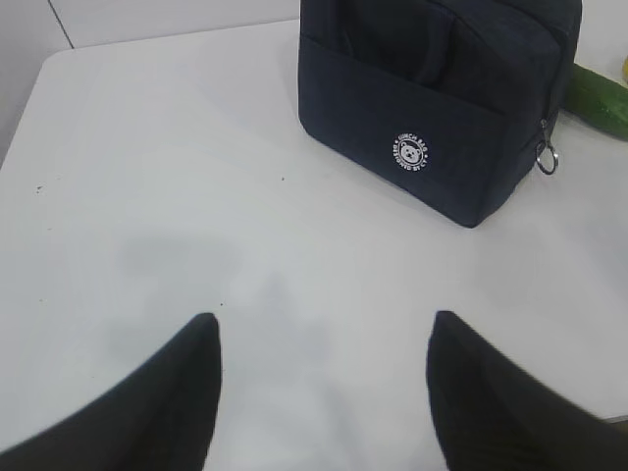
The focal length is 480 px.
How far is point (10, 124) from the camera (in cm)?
62.1
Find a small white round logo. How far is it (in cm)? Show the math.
Location: (413, 152)
Opposite edges: (410, 133), (410, 170)
Apparent span = 170 − 133 = 37 px
True span ≈ 3.4 cm
Distance = focal length × true span ÷ apparent span = 480 × 3.4 ÷ 37 = 44.1 cm
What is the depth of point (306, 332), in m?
0.372
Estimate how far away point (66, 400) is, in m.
0.350
